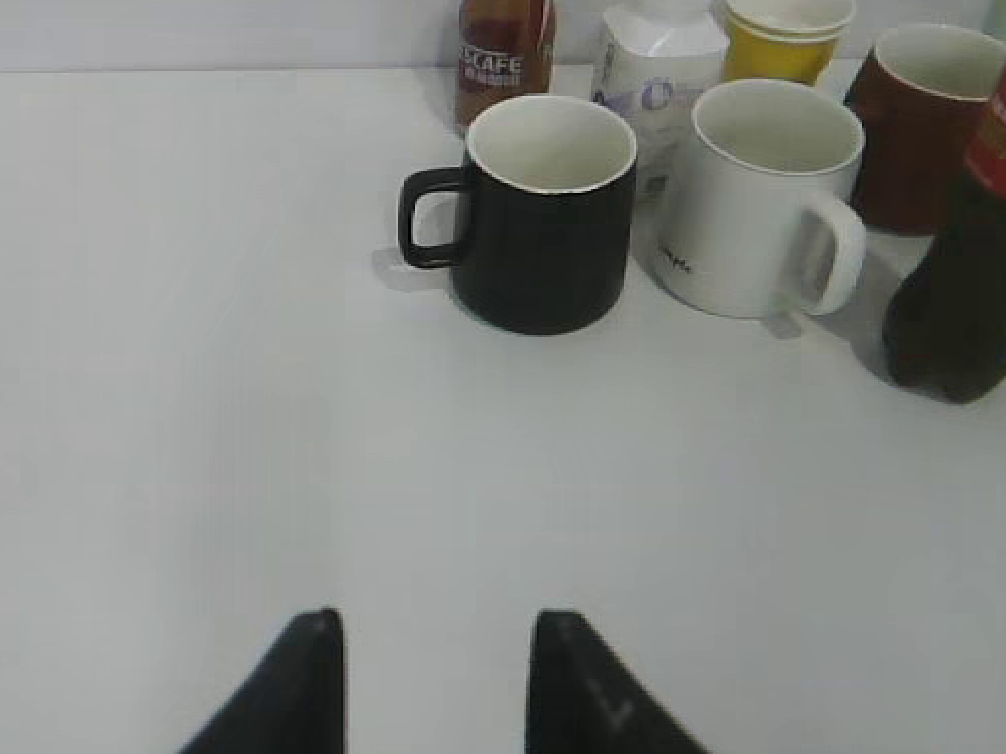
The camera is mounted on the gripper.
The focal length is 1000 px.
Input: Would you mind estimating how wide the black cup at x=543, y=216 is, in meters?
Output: About 0.108 m.
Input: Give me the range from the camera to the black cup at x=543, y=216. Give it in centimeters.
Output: About 43.7 cm from the camera.
